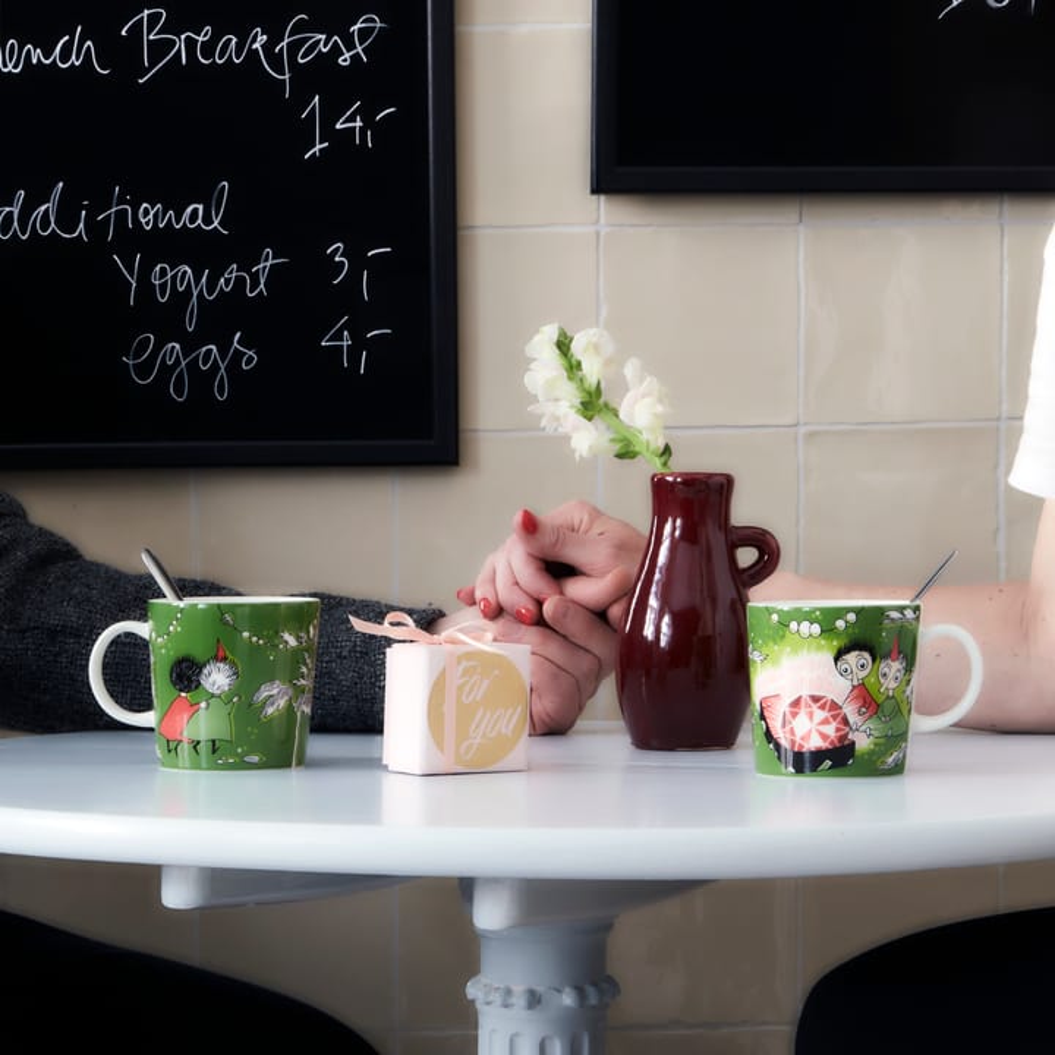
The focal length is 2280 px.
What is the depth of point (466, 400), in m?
1.757
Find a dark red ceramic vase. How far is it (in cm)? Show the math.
Pixel: (689, 619)
Edge pixels: (674, 748), (706, 475)
Span in the image = √((706 − 674)² + (748 − 475)²) = 275 px
True span ≈ 14.5 cm
Distance = focal length × true span / span in the image = 2280 × 14.5 / 275 = 120.2 cm
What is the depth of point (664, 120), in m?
1.747
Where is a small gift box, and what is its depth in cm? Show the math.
Pixel: (453, 699)
Edge pixels: (350, 617), (525, 768)
Span in the image = √((525 − 350)² + (768 − 617)²) = 231 px
True span ≈ 11.2 cm
Distance = focal length × true span / span in the image = 2280 × 11.2 / 231 = 110.5 cm
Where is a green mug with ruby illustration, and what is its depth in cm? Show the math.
Pixel: (841, 685)
Edge pixels: (750, 699), (979, 661)
Span in the image = √((979 − 750)² + (699 − 661)²) = 232 px
True span ≈ 11.0 cm
Distance = focal length × true span / span in the image = 2280 × 11.0 / 232 = 108.1 cm
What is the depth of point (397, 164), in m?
1.744
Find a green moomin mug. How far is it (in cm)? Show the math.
Pixel: (223, 679)
Edge pixels: (88, 679), (314, 679)
Span in the image = 314 − 88 = 226 px
True span ≈ 11.0 cm
Distance = focal length × true span / span in the image = 2280 × 11.0 / 226 = 111.0 cm
